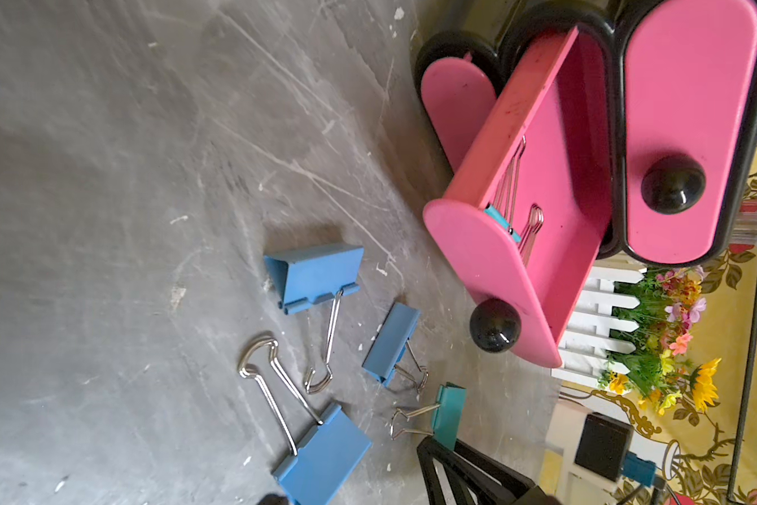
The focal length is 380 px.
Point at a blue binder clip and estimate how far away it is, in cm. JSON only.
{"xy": [315, 471], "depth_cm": 21.3}
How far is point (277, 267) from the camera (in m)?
0.183
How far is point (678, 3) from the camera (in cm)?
17.0
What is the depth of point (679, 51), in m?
0.183
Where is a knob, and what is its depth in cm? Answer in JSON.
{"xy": [673, 183], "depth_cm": 21.5}
